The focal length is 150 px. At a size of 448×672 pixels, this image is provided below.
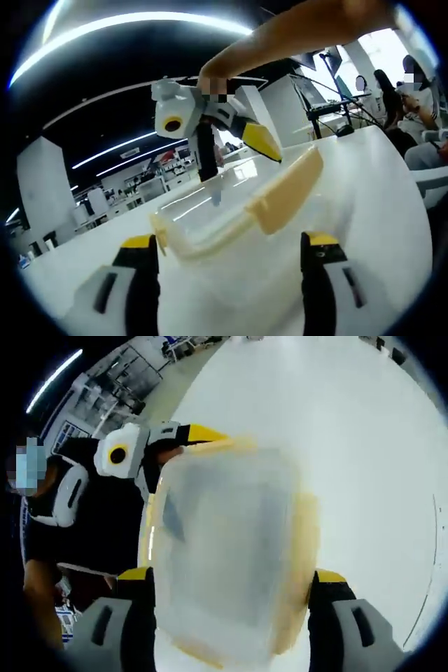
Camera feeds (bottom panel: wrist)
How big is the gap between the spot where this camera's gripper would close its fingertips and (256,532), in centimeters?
5.5

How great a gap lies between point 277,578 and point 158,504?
0.511ft

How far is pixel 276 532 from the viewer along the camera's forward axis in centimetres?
16.4

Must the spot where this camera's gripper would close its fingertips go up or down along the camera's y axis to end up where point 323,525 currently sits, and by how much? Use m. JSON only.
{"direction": "up", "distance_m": 0.034}

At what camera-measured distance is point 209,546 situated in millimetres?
192

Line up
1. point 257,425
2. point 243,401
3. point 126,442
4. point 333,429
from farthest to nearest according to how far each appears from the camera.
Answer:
point 243,401 > point 257,425 > point 333,429 > point 126,442

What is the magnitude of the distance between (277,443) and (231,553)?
0.162m

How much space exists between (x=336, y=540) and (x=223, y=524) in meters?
0.144

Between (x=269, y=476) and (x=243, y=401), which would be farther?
(x=243, y=401)

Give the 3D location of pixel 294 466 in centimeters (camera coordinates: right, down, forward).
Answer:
(8.0, -5.1, 17.4)

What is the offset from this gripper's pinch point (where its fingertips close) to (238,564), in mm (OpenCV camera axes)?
(-3, 16, 44)

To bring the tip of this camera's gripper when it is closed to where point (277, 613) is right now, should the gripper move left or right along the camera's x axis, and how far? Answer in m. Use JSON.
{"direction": "right", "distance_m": 0.043}

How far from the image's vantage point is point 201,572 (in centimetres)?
18.8

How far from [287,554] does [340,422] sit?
0.216 m

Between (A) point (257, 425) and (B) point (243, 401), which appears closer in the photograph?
(A) point (257, 425)

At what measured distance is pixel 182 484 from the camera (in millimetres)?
236

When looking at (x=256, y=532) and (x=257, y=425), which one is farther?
(x=257, y=425)

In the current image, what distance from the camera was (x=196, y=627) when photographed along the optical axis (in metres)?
0.169

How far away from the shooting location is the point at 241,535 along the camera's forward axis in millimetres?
179

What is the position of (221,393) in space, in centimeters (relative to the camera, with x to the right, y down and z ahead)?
(-2.4, -26.5, 27.0)

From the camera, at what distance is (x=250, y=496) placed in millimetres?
187

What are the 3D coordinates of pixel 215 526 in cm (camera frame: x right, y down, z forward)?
(-2.2, 2.7, 19.5)

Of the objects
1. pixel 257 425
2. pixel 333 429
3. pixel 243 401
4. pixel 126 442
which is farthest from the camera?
pixel 243 401

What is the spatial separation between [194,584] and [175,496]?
5.59 inches

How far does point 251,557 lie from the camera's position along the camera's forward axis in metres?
0.168

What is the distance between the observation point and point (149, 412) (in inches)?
86.44

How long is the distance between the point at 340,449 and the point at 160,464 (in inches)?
10.96
